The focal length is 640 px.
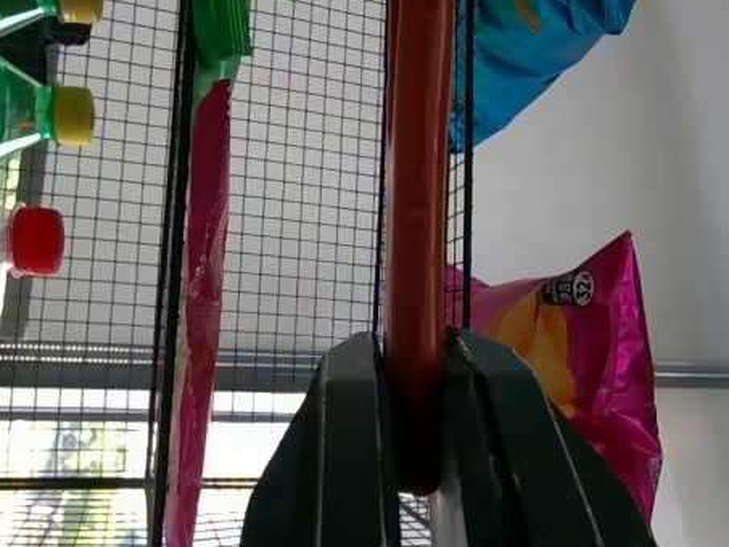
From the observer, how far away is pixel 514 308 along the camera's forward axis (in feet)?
0.916

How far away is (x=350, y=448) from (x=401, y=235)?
0.027m

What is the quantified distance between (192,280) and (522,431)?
0.147 m

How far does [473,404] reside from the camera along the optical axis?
79 millimetres

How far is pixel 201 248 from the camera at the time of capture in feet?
0.653

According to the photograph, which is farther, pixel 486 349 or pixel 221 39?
pixel 221 39

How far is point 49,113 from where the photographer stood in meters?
0.314

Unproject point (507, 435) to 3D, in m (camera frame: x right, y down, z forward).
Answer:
(0.016, 0.018, 0.070)

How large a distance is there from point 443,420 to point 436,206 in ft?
0.089

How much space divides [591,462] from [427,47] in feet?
0.176

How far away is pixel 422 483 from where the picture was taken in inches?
3.30

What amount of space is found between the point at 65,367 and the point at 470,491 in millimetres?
713

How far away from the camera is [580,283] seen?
0.838ft

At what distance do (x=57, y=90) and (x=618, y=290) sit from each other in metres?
0.280

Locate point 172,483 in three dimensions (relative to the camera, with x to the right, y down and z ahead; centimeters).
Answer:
(-6.0, 6.6, 19.6)

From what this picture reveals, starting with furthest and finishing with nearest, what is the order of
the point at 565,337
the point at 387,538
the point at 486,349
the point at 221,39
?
the point at 565,337 → the point at 221,39 → the point at 486,349 → the point at 387,538

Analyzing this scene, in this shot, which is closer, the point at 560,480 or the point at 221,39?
the point at 560,480

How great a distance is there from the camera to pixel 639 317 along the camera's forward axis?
0.255m

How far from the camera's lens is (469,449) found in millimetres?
72

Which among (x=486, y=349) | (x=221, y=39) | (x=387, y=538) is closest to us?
(x=387, y=538)

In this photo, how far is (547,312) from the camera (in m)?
0.263

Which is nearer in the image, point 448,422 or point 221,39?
point 448,422

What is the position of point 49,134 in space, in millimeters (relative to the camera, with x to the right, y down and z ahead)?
(-160, -71, 318)
